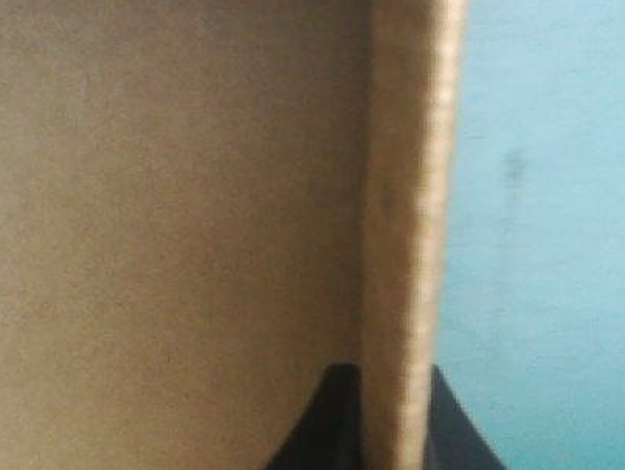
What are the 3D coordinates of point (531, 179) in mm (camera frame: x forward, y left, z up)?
(239, -70, 18)

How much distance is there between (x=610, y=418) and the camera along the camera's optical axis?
25.1 cm

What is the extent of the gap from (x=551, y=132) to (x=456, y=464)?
0.171 meters

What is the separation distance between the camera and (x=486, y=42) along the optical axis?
233 mm

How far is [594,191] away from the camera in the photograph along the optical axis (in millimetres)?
240

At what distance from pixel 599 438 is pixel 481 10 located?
0.145m

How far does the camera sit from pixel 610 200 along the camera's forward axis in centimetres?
24.1

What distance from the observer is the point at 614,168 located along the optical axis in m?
0.239

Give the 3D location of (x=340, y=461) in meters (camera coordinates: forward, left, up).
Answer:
(0.088, -0.003, -0.026)

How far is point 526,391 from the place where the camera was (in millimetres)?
249

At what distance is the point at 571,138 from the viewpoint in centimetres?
23.8

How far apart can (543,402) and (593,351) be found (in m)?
0.023

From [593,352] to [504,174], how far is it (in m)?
0.067

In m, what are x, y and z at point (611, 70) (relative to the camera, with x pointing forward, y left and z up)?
(0.235, -0.094, 0.052)

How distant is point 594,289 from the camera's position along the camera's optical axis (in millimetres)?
244

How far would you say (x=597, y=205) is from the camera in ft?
0.790

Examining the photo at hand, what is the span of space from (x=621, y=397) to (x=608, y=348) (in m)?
0.018

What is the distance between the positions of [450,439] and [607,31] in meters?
0.181
